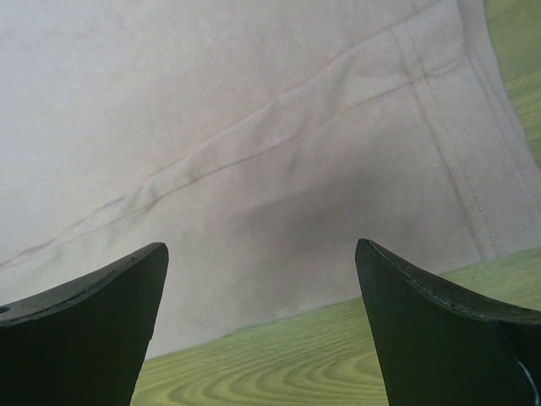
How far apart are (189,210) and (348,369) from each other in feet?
0.44

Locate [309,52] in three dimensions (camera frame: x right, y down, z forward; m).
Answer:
(0.019, -0.077, 0.168)

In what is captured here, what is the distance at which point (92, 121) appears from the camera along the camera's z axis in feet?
0.68

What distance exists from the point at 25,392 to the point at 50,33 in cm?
21.6

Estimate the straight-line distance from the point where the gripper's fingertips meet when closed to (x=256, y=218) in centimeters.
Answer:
4.5

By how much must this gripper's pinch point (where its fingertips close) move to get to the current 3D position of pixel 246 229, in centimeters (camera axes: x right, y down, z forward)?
(-1.0, -0.5, 4.7)

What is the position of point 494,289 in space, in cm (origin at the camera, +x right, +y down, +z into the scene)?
(11.2, 4.3, 16.7)

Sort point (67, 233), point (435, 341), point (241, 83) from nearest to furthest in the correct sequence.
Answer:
point (435, 341) → point (241, 83) → point (67, 233)

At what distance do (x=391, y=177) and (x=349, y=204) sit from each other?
25 millimetres

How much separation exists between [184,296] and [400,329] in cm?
15.3

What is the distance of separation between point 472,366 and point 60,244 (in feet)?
0.83

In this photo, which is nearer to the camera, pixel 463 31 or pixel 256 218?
pixel 463 31

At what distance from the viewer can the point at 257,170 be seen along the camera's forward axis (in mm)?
187

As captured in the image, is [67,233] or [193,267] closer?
[193,267]

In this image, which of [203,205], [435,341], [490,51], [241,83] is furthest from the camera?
[203,205]

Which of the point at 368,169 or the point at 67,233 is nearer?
the point at 368,169

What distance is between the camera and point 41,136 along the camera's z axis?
22.0cm

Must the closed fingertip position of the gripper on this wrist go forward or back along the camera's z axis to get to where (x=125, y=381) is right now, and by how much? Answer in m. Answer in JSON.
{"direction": "back", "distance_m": 0.042}

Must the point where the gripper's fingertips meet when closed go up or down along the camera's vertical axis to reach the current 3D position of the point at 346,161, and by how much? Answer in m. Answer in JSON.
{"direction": "up", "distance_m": 0.042}

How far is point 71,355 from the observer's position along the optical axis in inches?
3.11

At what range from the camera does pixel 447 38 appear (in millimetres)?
151

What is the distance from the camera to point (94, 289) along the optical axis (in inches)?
3.56

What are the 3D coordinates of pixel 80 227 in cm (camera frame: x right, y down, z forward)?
(-13.1, 1.5, 22.7)

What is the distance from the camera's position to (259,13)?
0.17m

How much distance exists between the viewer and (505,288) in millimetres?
166

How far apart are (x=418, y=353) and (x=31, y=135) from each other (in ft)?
0.84

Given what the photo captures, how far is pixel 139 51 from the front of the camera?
0.19m
